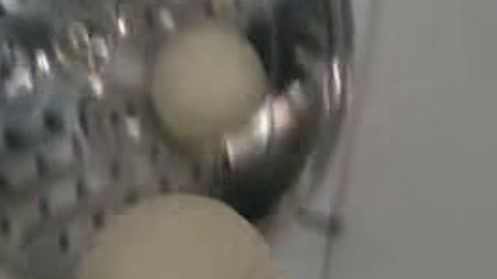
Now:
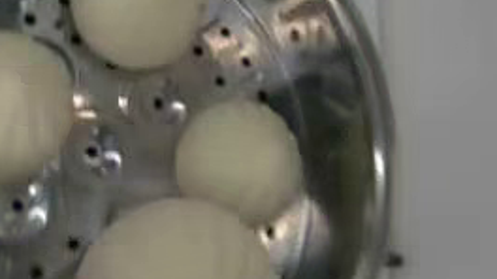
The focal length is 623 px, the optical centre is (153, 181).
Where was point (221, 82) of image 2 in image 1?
[209, 11]
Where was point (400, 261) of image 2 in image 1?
[338, 228]
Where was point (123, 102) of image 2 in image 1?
[119, 8]
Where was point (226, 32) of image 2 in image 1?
out of view
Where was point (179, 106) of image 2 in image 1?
[167, 23]
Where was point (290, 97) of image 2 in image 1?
[268, 39]
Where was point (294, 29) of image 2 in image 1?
out of view
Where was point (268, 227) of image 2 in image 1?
[221, 146]
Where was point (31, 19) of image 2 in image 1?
out of view
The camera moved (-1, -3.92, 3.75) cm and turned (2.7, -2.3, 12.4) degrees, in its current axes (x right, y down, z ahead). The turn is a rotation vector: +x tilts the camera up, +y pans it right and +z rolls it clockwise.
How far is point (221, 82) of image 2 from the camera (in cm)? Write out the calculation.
Match in image 1: (209, 11)
Lens distortion: small
With the camera's turn undone = (209, 11) rotated by (-2.7, 2.3, -12.4) degrees = (199, 31)
Shift in y = 31 - 82 = -51 px
Pixels from centre = 31 - 181 = -150 px
Depth = (focal length × move down - pixels from centre × move ahead) / shift = (623 × (-3.92) - (-150) × 3.75) / (-51) = (-2442.16 - (-562.5)) / (-51) = -1879.66 / (-51) = 36.9 cm
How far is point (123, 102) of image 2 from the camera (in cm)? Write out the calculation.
Match in image 1: (119, 8)
Lens distortion: small
With the camera's turn undone = (119, 8) rotated by (-2.7, 2.3, -12.4) degrees = (111, 48)
Shift in y = 48 - 102 = -54 px
Pixels from centre = 48 - 181 = -133 px
Depth = (focal length × move down - pixels from centre × move ahead) / shift = (623 × (-3.92) - (-133) × 3.75) / (-54) = (-2442.16 - (-498.75)) / (-54) = -1943.41 / (-54) = 36.0 cm
